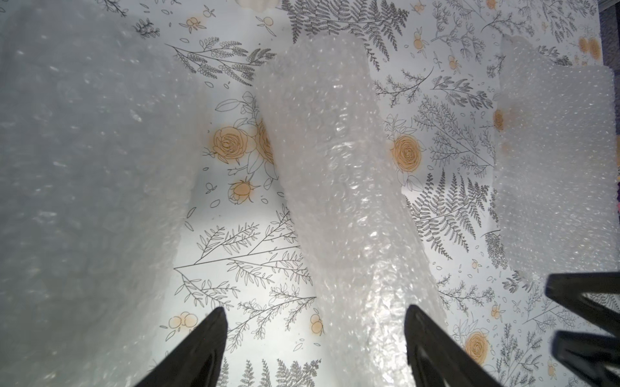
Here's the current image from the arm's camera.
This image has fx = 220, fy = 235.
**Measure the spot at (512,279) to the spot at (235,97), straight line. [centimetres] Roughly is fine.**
roughly 40 cm

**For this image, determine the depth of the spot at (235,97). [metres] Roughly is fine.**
roughly 0.19 m

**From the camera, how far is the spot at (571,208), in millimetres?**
roughly 317 mm

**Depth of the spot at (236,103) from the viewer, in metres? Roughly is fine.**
roughly 0.19 m

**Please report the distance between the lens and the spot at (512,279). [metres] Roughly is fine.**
roughly 0.29 m

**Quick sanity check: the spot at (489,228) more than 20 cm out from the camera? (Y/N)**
Y

